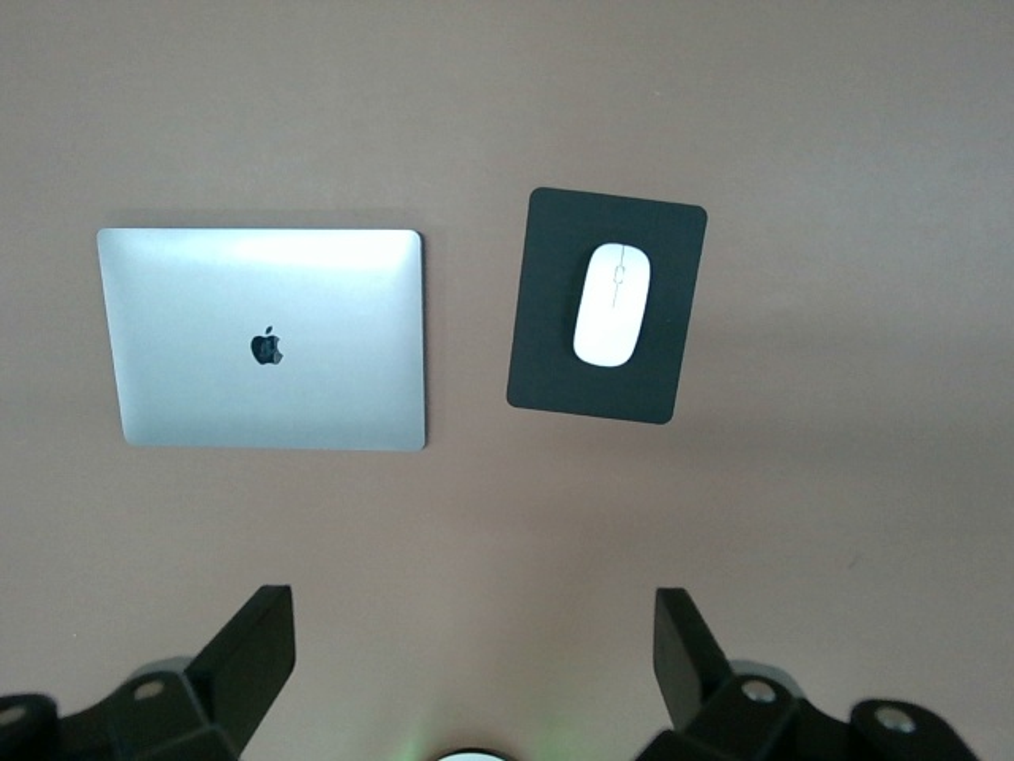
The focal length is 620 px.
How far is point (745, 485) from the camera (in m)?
0.620
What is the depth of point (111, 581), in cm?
65.4
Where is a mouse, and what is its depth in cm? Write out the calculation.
Pixel: (618, 278)
Edges: (600, 364), (624, 245)
Size in the image = √((624 − 600)² + (364 − 245)²) = 121 px
True size ≈ 11.2 cm
Distance = focal length × true size / size in the image = 620 × 11.2 / 121 = 57.4 cm
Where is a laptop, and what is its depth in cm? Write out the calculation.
Pixel: (276, 340)
Edges: (111, 339), (422, 339)
Size in the image = 422 − 111 = 311 px
True size ≈ 30.5 cm
Distance = focal length × true size / size in the image = 620 × 30.5 / 311 = 60.8 cm
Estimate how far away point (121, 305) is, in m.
0.586
